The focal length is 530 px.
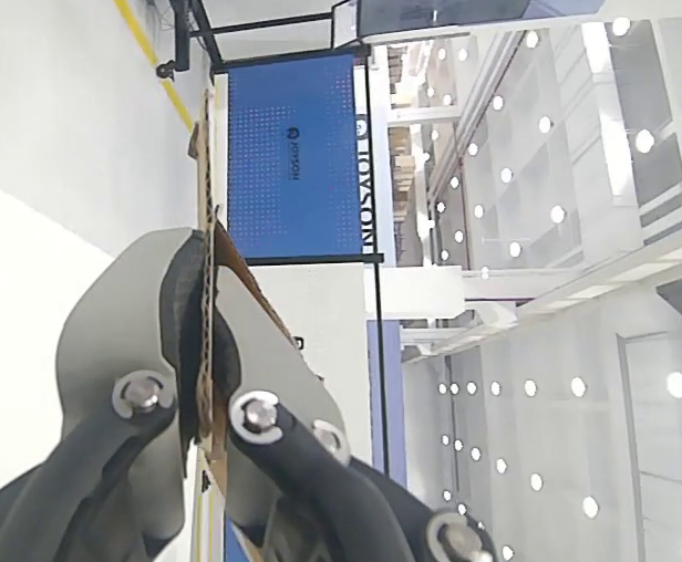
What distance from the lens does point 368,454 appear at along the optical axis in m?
3.363

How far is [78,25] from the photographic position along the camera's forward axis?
1706mm

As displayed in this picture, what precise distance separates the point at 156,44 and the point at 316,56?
5.054 feet

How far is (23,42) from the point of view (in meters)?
1.361

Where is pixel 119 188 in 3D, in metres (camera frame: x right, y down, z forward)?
(-0.908, -0.388, 2.074)

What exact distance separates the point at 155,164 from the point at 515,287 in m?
4.033

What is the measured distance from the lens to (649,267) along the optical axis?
4.700 m

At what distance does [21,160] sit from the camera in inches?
53.19

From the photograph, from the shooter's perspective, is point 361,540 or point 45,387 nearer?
point 361,540

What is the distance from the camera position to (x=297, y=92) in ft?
12.690

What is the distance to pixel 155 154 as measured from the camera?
2550 mm

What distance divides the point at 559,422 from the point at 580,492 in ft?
2.325

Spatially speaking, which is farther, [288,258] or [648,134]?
[648,134]

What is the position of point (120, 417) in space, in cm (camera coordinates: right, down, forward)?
(-3.5, 2.2, 8.0)

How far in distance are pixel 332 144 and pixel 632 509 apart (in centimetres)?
420.5

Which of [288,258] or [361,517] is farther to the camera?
[288,258]

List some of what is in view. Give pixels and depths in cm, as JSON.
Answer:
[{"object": "blue panel", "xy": [291, 168], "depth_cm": 376.5}]

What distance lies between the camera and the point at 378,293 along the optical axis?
3701 millimetres
